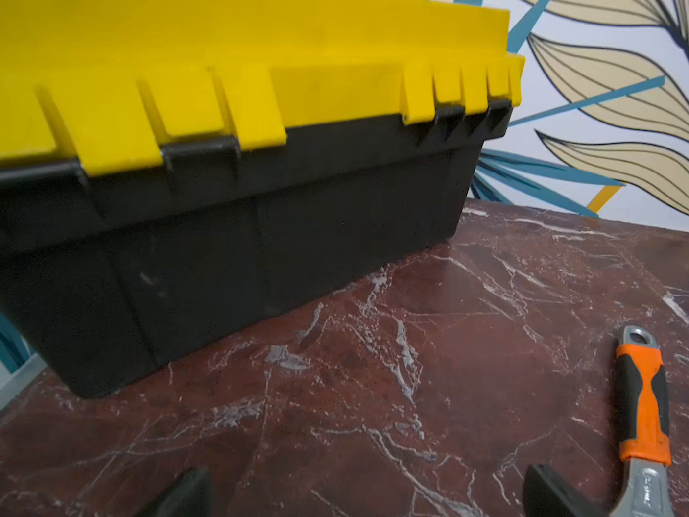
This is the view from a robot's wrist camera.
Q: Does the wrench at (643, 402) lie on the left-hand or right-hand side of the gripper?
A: Right
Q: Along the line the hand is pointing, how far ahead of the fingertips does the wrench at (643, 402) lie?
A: 9.2 cm
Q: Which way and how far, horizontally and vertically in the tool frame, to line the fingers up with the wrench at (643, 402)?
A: 17.4 cm to the right, 6.3 cm down
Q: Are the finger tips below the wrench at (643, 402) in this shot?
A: Yes
